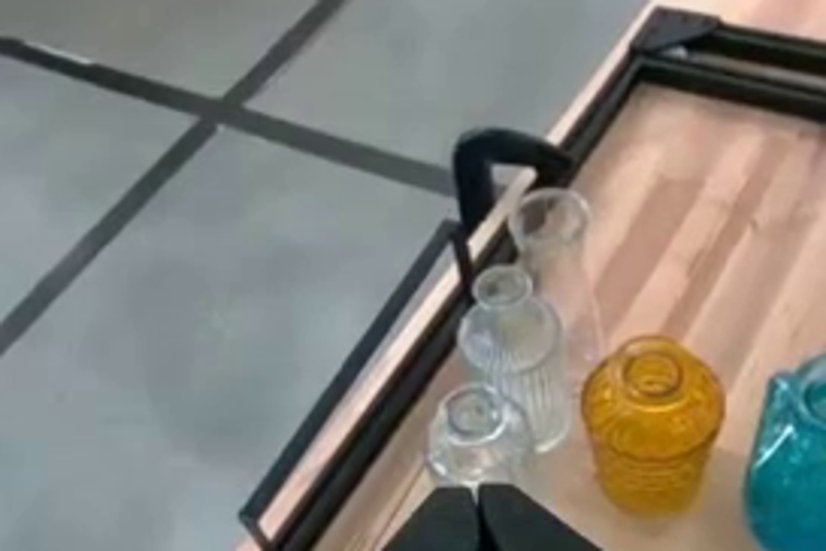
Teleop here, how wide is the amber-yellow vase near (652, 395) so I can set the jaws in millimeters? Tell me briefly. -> 67 mm
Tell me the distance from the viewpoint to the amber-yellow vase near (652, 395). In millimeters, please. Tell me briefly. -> Close to 490 mm.
